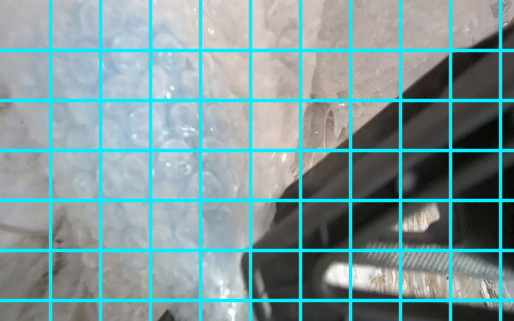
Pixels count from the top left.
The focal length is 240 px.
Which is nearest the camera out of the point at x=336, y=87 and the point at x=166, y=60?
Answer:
Looks like the point at x=166, y=60.
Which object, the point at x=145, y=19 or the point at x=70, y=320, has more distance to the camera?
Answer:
The point at x=70, y=320 is farther.
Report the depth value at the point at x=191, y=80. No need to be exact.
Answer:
Close to 3 inches.
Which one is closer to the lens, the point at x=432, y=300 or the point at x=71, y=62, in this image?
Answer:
The point at x=432, y=300 is in front.
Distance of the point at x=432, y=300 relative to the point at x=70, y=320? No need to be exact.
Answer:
My estimate is 5 inches.
